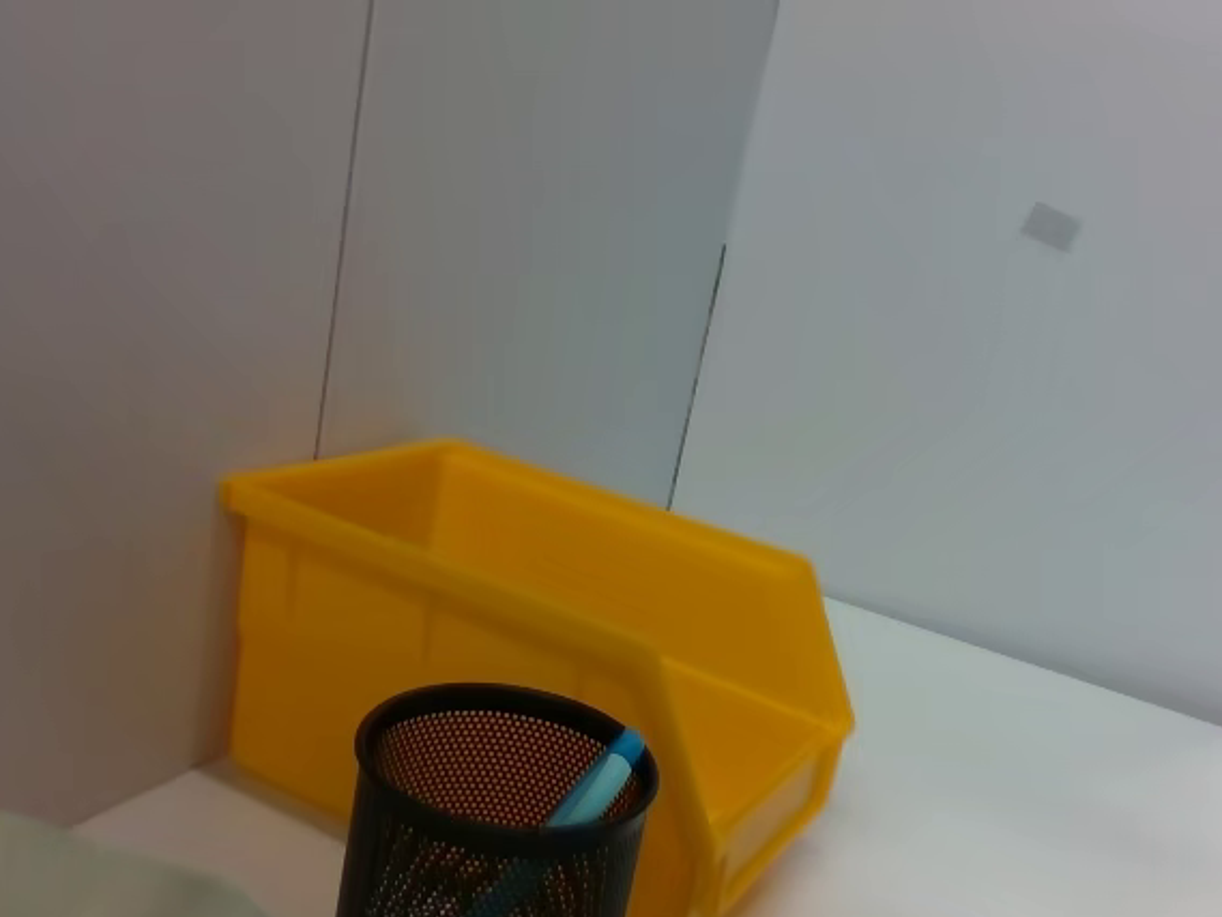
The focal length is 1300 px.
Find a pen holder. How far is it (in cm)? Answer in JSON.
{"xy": [469, 763], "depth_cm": 39.3}
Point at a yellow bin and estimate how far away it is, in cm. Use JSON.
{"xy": [422, 563], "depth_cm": 44.7}
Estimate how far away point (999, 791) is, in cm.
64.8
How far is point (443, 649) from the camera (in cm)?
45.2
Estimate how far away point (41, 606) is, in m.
0.425
